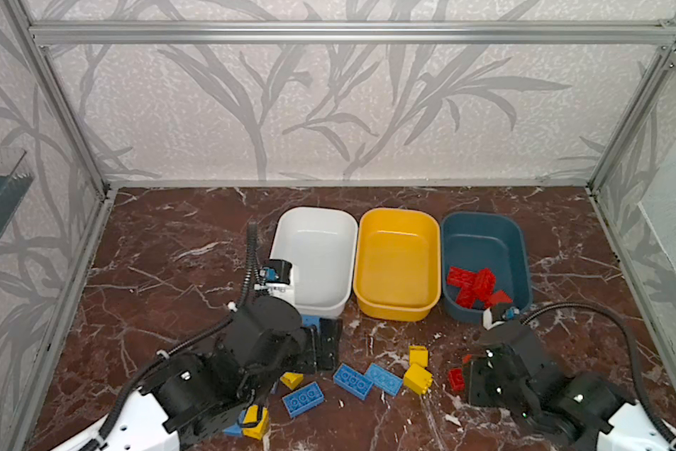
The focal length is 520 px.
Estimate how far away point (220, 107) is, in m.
1.115
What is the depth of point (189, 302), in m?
1.035
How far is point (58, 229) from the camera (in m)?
1.111
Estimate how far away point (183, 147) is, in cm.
118.9
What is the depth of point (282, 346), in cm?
55.5
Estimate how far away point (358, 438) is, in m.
0.863
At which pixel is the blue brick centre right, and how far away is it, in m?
(377, 375), 0.930 m
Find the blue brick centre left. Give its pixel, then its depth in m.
(350, 379), 0.907 m
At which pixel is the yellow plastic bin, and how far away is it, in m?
(398, 253), 1.085 m
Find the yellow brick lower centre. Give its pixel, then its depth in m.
(417, 376), 0.903 m
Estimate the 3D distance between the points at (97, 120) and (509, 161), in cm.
93.8
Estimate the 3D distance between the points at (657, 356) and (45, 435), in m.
1.087
